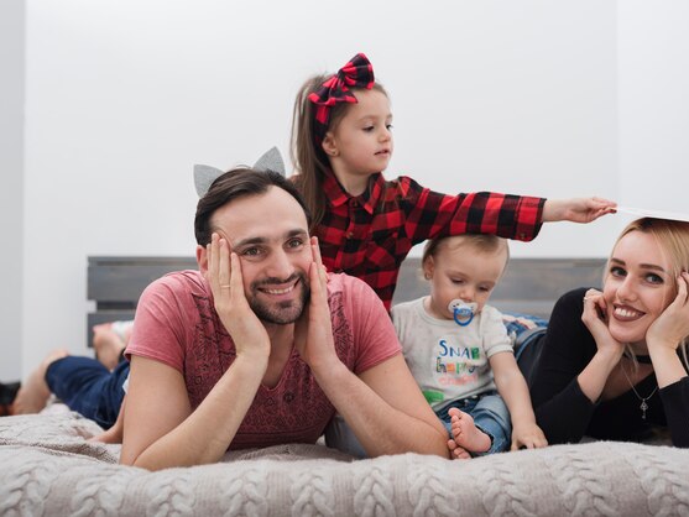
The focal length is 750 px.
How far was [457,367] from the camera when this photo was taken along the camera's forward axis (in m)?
1.78

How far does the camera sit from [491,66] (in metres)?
3.67

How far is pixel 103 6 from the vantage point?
3.60 m

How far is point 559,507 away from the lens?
1.09m

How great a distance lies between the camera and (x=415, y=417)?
1.48 metres

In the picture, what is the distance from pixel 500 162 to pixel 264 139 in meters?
1.15

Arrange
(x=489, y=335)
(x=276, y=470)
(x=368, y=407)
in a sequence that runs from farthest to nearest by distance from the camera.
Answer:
1. (x=489, y=335)
2. (x=368, y=407)
3. (x=276, y=470)

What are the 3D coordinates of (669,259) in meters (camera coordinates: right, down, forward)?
(0.67, 0.00, 1.54)

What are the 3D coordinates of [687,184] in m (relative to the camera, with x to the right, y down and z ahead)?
(1.31, -0.28, 2.87)

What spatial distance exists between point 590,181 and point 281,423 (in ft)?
8.57

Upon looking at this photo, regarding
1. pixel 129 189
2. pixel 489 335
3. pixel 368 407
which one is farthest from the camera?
pixel 129 189

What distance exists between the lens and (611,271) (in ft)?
5.36

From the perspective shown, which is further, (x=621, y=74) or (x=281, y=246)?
(x=621, y=74)

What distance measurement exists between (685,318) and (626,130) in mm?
2353

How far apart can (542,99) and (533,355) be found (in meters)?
2.14

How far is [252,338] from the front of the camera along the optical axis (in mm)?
1374

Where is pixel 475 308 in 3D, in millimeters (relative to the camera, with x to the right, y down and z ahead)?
(320, 122, 1844)

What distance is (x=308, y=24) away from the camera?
3637 millimetres

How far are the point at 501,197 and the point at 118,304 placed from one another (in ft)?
6.95

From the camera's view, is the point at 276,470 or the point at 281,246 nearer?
the point at 276,470

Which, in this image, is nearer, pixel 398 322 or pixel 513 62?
pixel 398 322

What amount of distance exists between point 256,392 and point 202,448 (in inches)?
7.4

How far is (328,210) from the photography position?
2.07m
